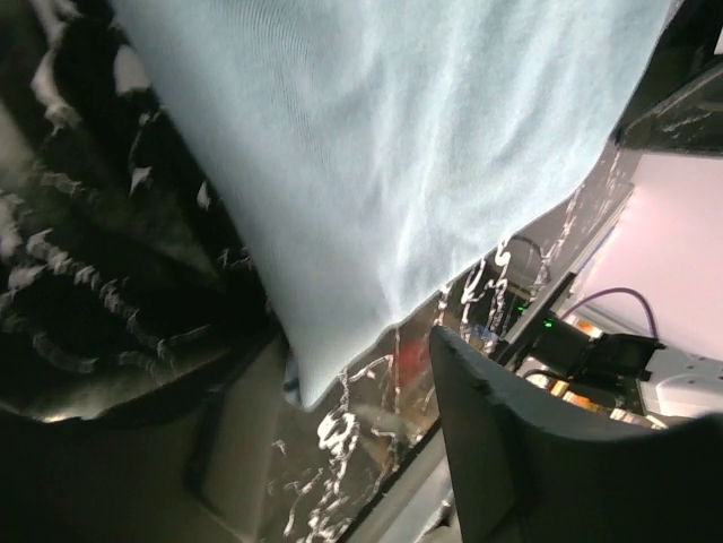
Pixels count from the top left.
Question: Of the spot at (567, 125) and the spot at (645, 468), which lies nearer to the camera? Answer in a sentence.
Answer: In the depth comparison of the spot at (567, 125) and the spot at (645, 468), the closer one is the spot at (645, 468).

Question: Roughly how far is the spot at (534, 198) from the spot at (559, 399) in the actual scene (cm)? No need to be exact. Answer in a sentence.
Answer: The real-world distance between the spot at (534, 198) and the spot at (559, 399) is approximately 14cm.

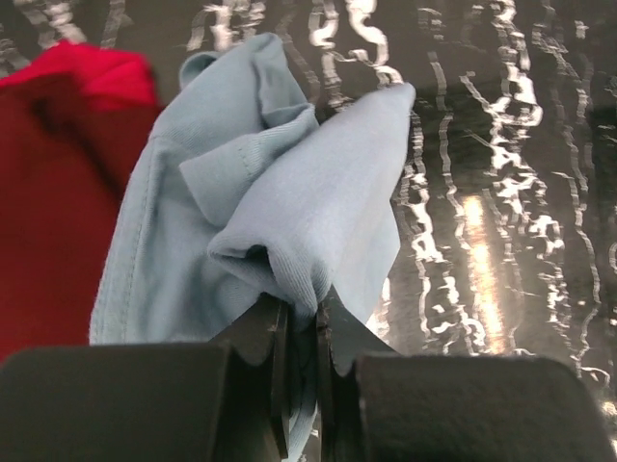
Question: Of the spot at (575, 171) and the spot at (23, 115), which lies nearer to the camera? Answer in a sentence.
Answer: In the depth comparison of the spot at (575, 171) and the spot at (23, 115), the closer one is the spot at (23, 115).

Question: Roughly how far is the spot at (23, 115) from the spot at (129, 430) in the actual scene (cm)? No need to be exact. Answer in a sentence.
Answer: The real-world distance between the spot at (23, 115) and the spot at (129, 430) is approximately 27cm.

